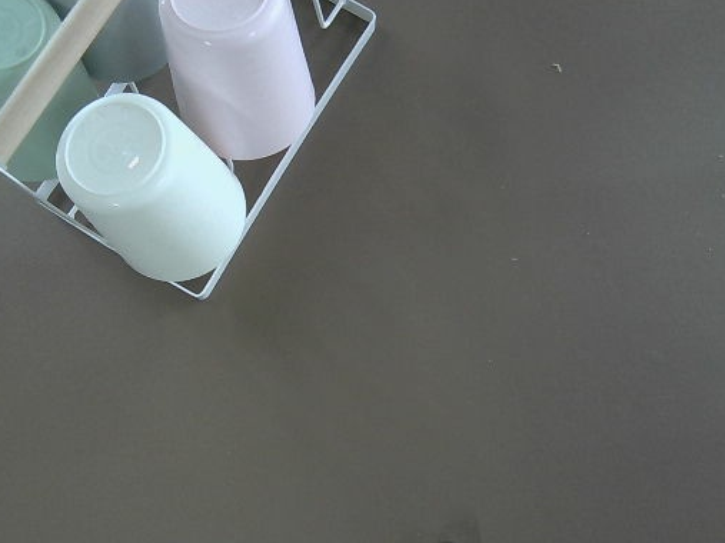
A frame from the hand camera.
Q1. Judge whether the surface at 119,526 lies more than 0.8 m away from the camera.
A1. no

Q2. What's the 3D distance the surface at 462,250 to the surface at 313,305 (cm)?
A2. ~10.3 cm

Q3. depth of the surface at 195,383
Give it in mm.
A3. That's 418 mm.

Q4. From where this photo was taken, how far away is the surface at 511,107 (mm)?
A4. Estimated at 457 mm.

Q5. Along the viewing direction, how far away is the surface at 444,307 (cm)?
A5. I'd say 43.1 cm.

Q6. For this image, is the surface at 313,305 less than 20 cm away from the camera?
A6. no

